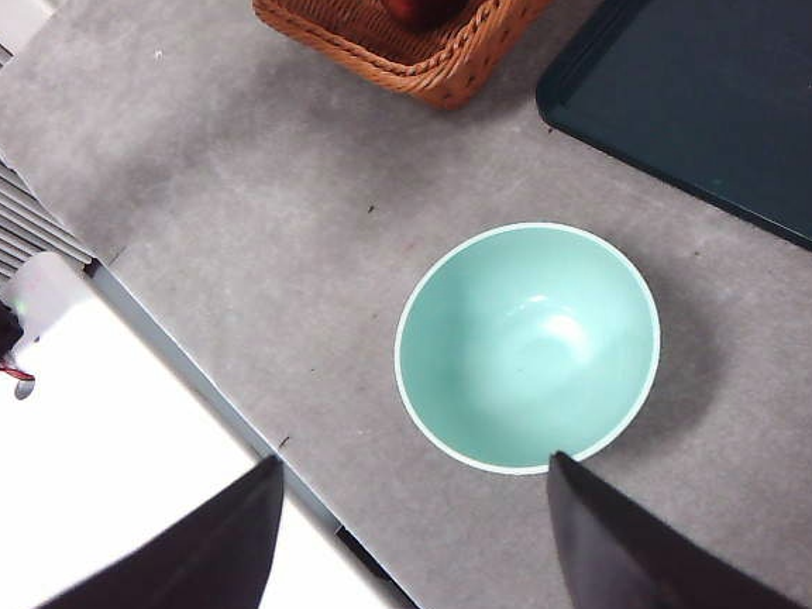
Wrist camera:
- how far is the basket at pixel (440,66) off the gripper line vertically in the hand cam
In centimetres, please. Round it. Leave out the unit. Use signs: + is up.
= +8
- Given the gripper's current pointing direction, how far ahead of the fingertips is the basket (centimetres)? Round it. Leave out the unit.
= 28
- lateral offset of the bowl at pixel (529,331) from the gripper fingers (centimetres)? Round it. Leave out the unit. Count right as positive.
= +6
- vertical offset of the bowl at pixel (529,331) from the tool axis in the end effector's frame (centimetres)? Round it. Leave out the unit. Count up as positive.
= -6
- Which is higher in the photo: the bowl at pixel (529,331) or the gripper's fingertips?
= the bowl at pixel (529,331)
